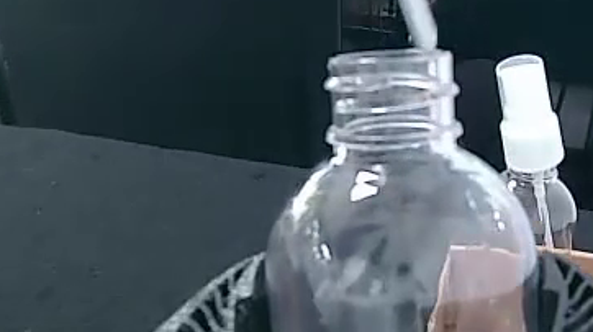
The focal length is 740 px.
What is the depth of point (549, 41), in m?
1.769
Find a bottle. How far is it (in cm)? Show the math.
Position in the image: (533, 146)
Edges: (507, 160), (563, 148)
Size in the image = √((563 - 507)² + (160 - 148)²) = 57 px
True size ≈ 2.3 cm
Depth = focal length · true size / size in the image = 740 · 2.3 / 57 = 29.9 cm
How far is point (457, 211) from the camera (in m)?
0.121
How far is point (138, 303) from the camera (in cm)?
38.3
